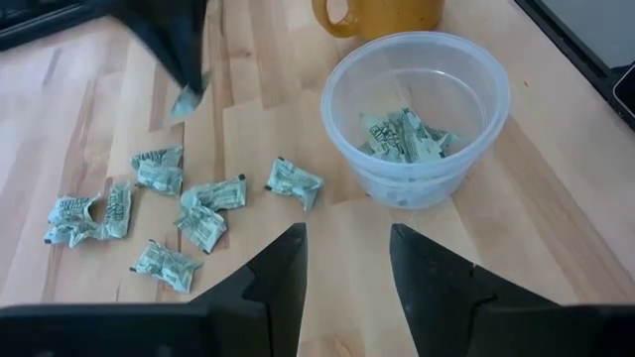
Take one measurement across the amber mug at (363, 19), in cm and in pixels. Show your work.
Physical size ≈ 12.3 cm
Edge pixels: (317, 19), (440, 19)
Size in pixels = 440 − 317 = 123 px
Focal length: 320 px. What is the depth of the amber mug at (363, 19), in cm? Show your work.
Distance from the camera = focal length × physical size / size in pixels = 320 × 12.3 / 123 = 32.0 cm
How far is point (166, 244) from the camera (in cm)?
27.3
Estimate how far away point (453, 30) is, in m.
0.319
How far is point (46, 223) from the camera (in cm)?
31.4
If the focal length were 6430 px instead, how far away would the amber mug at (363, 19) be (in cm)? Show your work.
Distance from the camera = focal length × physical size / size in pixels = 6430 × 12.3 / 123 = 643.0 cm
